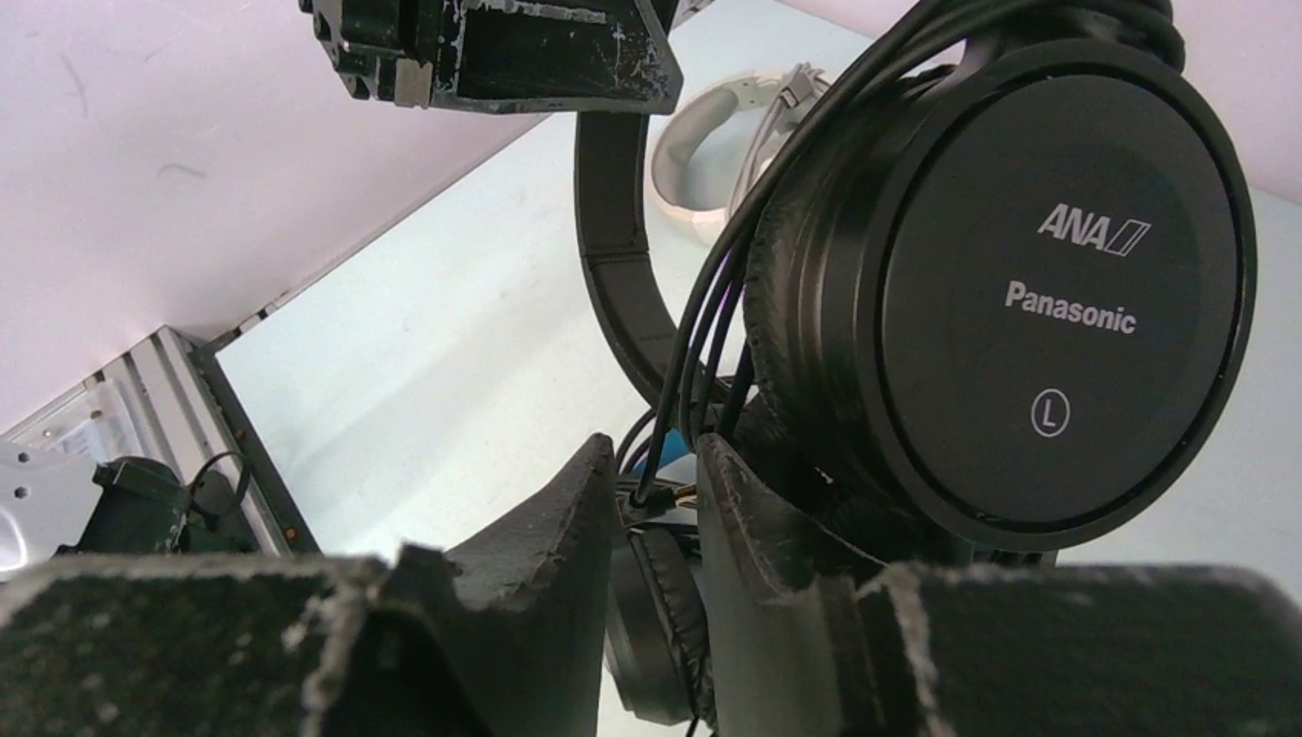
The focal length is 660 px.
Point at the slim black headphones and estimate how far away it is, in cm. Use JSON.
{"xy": [983, 257], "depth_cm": 10.6}
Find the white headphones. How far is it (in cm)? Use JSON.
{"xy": [797, 85], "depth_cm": 50.4}
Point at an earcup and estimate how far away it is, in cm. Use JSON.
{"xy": [671, 582], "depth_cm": 33.4}
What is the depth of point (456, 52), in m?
0.142
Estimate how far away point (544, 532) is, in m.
0.090
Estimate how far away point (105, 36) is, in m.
0.504
